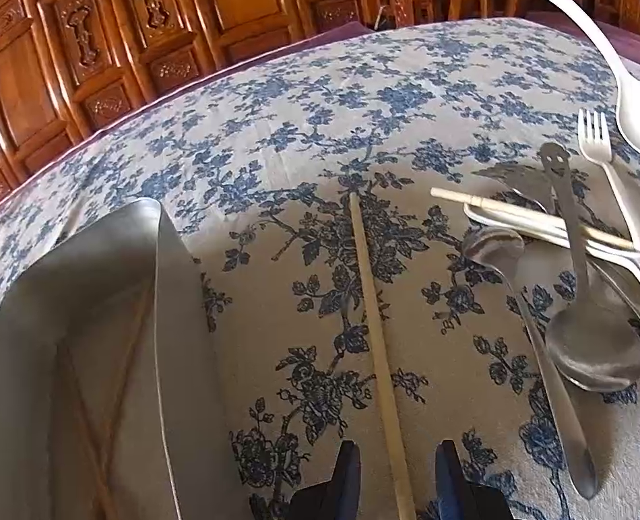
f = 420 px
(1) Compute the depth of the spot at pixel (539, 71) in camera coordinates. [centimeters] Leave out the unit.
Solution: 37.2
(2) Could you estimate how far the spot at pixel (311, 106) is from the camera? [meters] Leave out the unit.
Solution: 0.380
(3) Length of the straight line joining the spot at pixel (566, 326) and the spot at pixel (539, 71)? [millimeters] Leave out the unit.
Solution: 355
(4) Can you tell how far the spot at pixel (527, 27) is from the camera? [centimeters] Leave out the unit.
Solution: 52.8
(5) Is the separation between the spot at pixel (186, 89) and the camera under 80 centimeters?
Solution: no
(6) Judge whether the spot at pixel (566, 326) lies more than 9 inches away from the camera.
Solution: no
